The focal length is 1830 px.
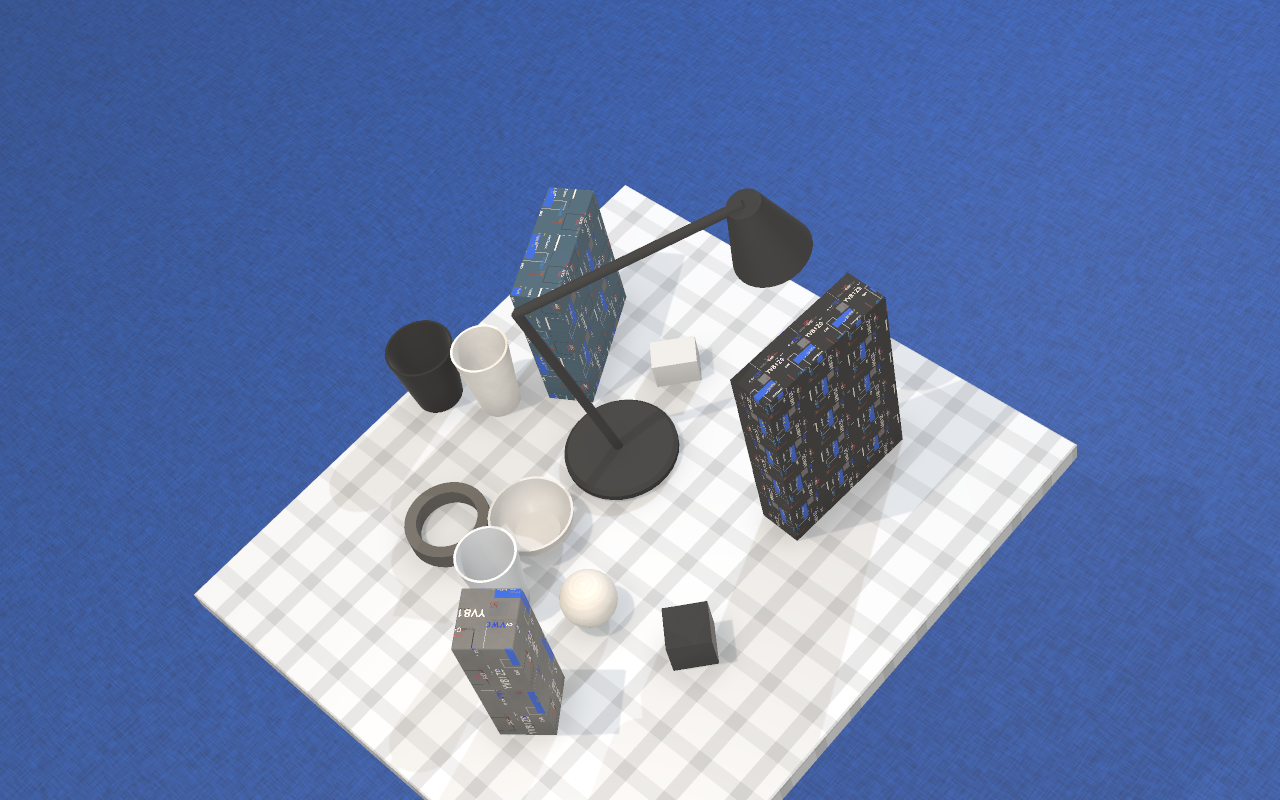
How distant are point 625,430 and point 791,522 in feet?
0.85

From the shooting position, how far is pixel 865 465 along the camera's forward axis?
2.13 m

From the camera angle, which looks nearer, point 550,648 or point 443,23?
point 550,648

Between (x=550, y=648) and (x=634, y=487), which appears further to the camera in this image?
(x=634, y=487)

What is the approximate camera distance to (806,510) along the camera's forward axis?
2.08 m

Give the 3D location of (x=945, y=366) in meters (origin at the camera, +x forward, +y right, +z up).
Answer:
(2.979, 0.498, 0.055)

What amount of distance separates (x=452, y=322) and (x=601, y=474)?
3.605 feet

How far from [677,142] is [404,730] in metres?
1.60

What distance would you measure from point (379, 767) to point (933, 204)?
134.0 cm

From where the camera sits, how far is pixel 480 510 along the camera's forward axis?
218.4cm

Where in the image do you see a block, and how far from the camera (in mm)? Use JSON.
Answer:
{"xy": [675, 361], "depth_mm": 2237}

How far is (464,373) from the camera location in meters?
2.21

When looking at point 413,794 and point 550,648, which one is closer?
point 550,648

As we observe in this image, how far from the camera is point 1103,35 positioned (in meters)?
3.33

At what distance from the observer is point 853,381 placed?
1.99 m

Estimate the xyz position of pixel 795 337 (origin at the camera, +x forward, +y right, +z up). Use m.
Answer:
(1.931, 0.164, 0.066)

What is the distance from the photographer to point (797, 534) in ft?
6.88

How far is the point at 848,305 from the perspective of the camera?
1.94 metres
